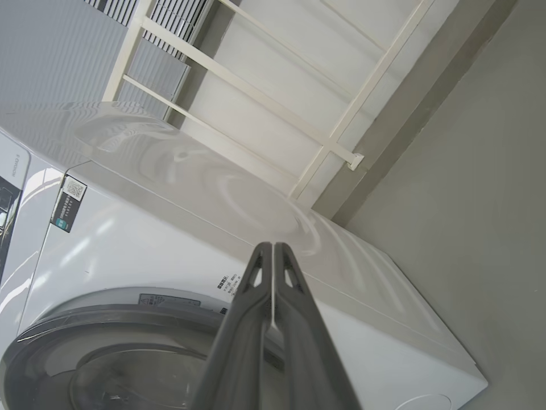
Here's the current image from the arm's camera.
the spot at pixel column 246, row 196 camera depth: 48.3 cm.
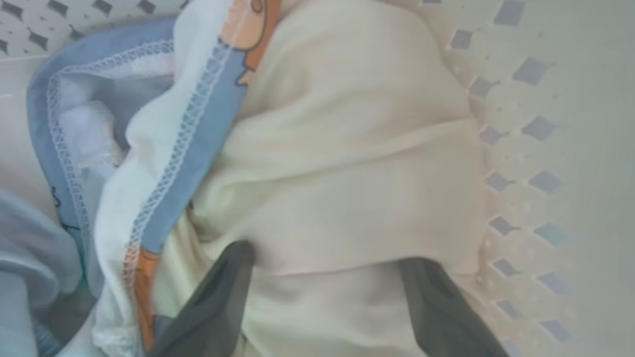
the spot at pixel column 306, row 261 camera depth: 9.1 cm.
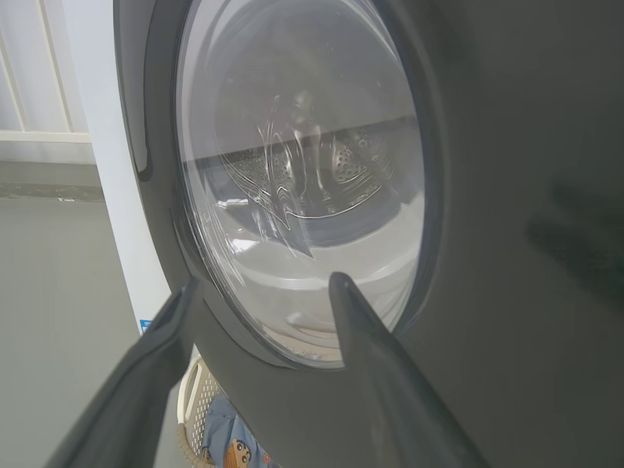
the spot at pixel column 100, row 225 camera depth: 103.0 cm.
